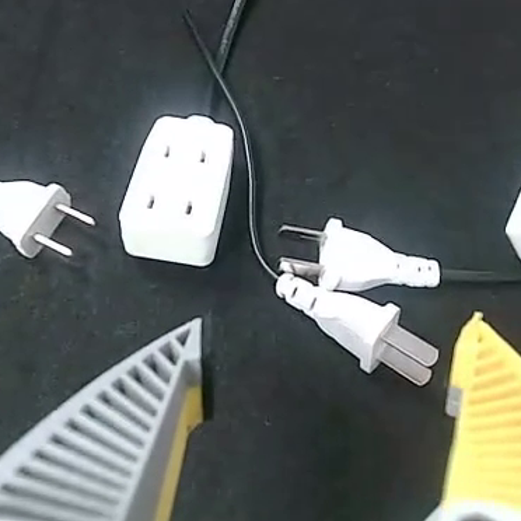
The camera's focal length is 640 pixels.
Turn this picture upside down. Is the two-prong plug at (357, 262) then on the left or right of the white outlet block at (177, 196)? Left.
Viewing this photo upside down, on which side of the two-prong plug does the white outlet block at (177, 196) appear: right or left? Right.
